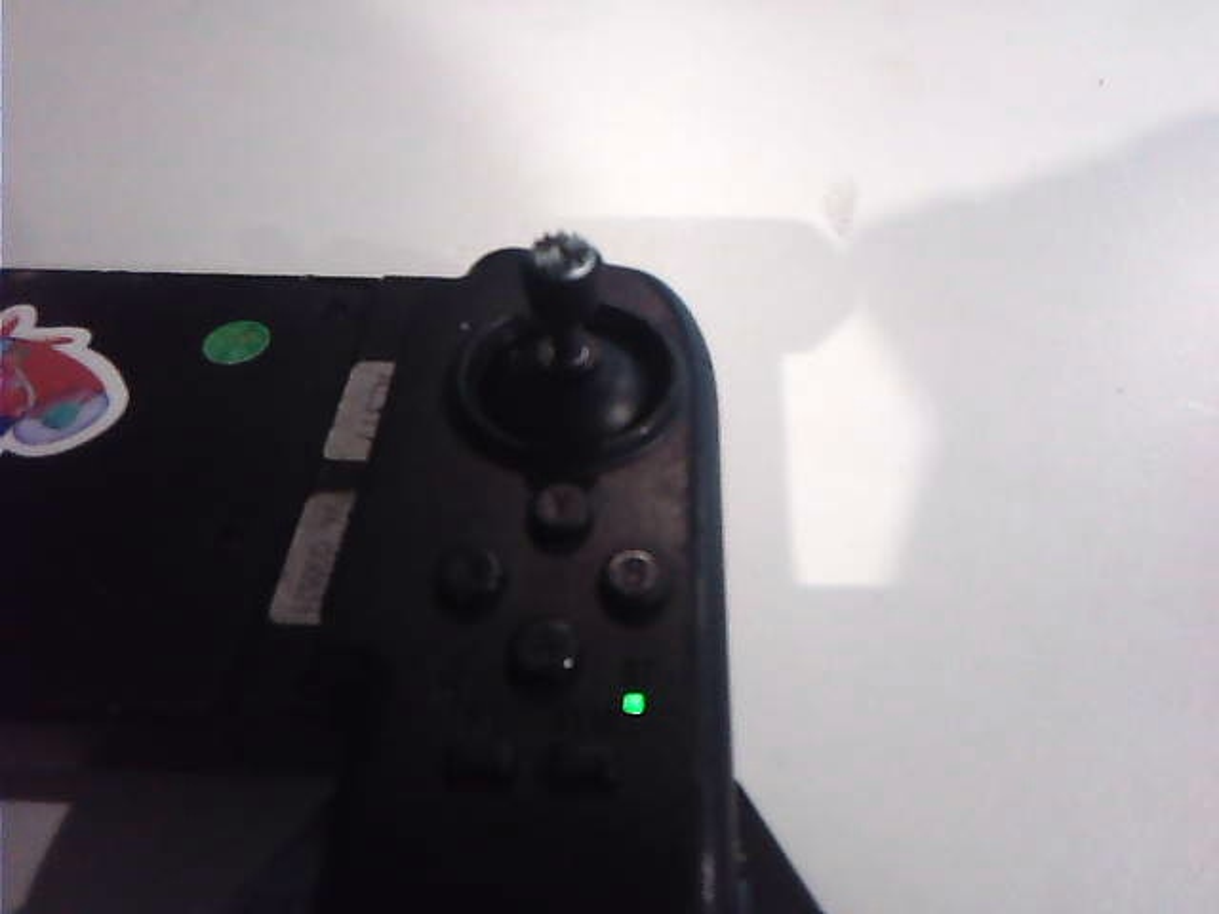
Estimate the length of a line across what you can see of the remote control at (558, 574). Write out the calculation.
Physical size ≈ 4.0 cm
Edges: (336, 574), (720, 574)
Size in the image = 720 - 336 = 384 px
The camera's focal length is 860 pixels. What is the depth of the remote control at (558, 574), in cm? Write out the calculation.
Distance from the camera = focal length × physical size / size in the image = 860 × 4.0 / 384 = 9.0 cm
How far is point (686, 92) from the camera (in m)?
0.21
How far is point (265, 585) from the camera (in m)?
0.10
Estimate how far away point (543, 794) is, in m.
0.07
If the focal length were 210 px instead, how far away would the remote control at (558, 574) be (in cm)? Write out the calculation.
Distance from the camera = focal length × physical size / size in the image = 210 × 4.0 / 384 = 2.2 cm
